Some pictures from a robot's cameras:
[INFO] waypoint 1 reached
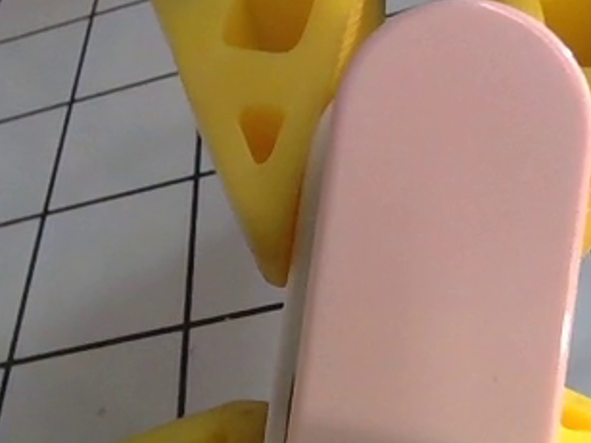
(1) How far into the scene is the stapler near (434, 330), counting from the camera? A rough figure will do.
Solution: approximately 6 centimetres
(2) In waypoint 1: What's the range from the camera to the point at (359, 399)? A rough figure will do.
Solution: approximately 6 centimetres
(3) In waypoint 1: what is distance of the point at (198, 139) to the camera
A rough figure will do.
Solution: approximately 47 centimetres
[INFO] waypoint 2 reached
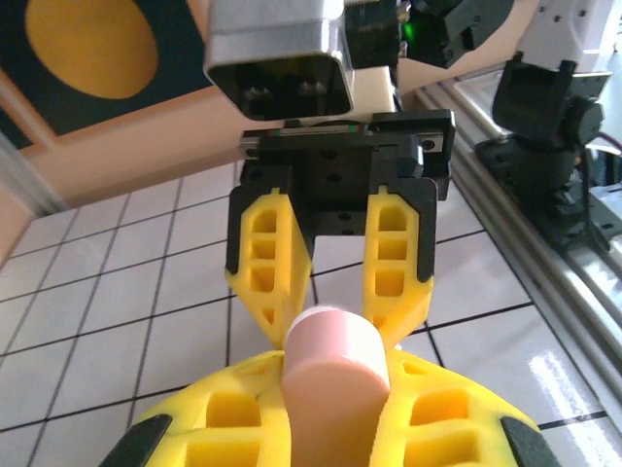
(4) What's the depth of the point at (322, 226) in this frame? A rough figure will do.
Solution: approximately 21 centimetres
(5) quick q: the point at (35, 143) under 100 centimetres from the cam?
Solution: yes
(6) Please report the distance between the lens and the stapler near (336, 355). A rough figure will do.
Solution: approximately 7 centimetres
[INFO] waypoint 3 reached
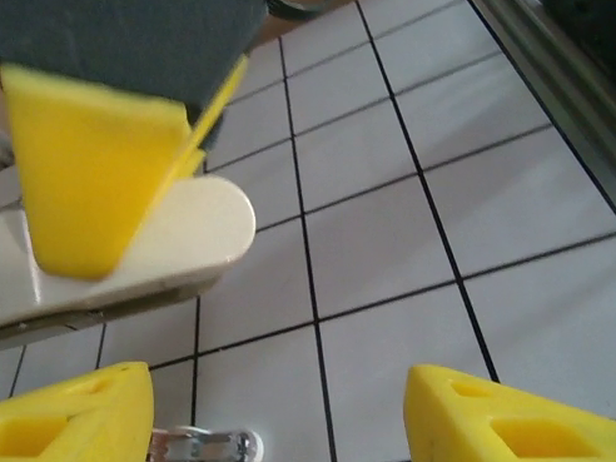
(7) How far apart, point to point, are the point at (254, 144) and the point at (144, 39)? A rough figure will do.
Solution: approximately 41 centimetres
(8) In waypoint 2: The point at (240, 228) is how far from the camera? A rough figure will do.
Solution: approximately 16 centimetres
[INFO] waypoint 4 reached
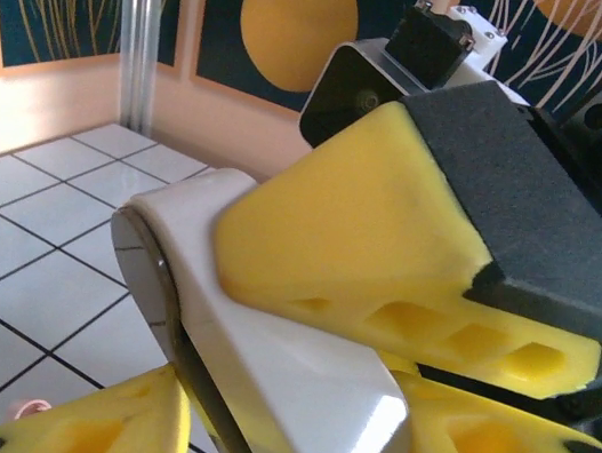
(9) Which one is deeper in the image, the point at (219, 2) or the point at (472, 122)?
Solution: the point at (219, 2)
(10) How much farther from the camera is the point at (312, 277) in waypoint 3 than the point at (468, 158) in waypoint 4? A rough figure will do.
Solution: 30 centimetres
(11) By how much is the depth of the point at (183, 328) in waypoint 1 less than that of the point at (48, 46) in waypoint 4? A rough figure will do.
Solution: 20 centimetres
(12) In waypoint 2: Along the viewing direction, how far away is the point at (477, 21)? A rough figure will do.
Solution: approximately 22 centimetres
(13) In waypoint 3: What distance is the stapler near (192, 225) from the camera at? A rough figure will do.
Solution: approximately 11 centimetres
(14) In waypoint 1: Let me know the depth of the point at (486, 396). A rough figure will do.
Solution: approximately 6 centimetres
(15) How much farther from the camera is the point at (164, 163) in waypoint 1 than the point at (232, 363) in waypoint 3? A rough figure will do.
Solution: 10 centimetres
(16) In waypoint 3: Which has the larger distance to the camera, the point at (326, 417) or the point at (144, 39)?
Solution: the point at (326, 417)
